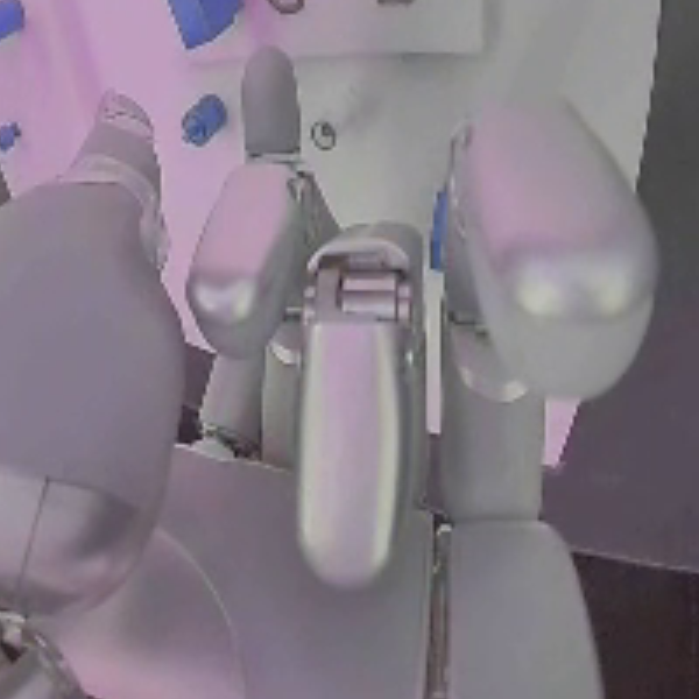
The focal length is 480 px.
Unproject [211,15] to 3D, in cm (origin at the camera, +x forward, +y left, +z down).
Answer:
(12.7, 3.9, -8.2)

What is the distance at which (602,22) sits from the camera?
4.60 inches

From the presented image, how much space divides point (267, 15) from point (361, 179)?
0.200ft

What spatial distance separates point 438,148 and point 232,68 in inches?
3.23

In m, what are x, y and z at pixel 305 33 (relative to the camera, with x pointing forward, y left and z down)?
(0.142, 0.011, -0.081)

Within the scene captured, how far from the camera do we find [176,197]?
0.731ft

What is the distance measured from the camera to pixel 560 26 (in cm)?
12.2

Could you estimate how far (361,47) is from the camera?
5.47 inches

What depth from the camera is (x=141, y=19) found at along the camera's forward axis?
0.531 ft

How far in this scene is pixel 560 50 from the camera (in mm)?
126

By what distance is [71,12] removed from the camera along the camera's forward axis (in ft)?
0.545

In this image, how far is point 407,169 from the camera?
170mm

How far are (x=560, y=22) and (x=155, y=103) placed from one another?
166 mm

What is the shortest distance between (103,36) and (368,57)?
0.412 feet

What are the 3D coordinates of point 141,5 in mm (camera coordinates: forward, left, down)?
(157, 80, -111)

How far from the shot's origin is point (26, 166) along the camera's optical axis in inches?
9.44
